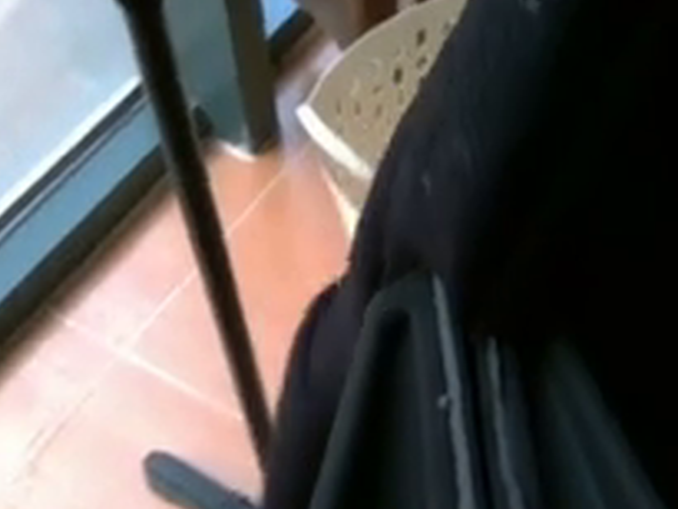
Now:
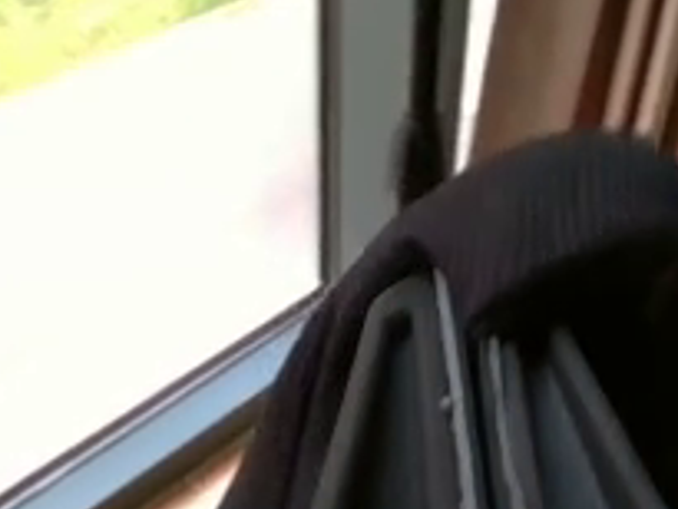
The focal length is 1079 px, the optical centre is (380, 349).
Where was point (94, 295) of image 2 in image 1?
out of view
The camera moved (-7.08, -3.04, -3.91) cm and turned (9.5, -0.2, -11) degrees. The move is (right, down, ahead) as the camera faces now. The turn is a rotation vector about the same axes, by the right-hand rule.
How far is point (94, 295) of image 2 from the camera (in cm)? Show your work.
Same point in image 1: out of view, so can't triangulate
Estimated depth ≈ 112.5 cm
